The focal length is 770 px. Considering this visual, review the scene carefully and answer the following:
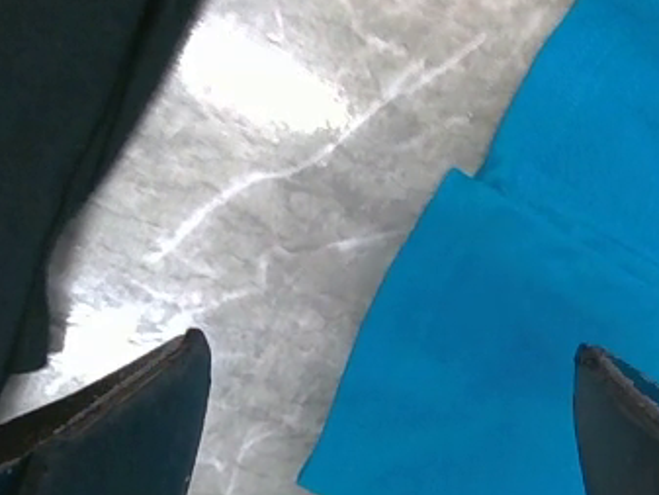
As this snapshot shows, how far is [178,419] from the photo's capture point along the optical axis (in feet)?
0.442

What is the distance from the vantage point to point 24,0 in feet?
0.744

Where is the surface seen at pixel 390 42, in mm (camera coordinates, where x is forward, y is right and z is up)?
(254, 20, 68)

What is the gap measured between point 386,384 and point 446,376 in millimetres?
21

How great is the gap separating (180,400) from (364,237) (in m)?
0.134

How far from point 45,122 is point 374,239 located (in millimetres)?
106

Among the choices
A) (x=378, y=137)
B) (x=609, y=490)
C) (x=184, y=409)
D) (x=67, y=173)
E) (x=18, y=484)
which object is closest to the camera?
(x=18, y=484)

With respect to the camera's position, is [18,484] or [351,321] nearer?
[18,484]

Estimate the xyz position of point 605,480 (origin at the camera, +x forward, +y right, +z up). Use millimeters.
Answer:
(120, 45, -38)

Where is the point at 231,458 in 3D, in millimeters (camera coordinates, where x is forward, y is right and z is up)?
(267, -33, -73)

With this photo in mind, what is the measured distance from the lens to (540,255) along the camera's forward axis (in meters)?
0.261

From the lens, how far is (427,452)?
263 millimetres

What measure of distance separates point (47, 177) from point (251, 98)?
0.066m

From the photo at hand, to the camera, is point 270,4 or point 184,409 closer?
point 184,409

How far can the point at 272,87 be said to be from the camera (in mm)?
254

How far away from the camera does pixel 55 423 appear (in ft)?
0.335

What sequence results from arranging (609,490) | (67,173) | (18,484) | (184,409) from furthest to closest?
(67,173), (184,409), (609,490), (18,484)

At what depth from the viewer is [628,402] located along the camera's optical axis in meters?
0.107

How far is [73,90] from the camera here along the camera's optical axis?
0.231 metres

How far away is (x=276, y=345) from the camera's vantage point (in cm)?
26.4

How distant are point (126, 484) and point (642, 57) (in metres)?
0.223
